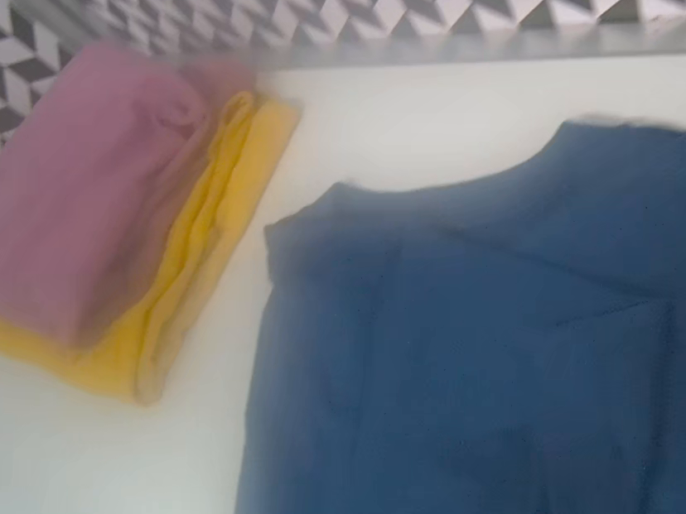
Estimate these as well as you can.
the spot at pixel (15,500) or the spot at pixel (306,320) nearer camera: the spot at pixel (306,320)
the spot at pixel (117,378) or the spot at pixel (48,15) in front: the spot at pixel (117,378)
viewer distance to the spot at pixel (417,307): 253 millimeters
d(the spot at pixel (16,493), the spot at pixel (15,500)): 4 millimeters
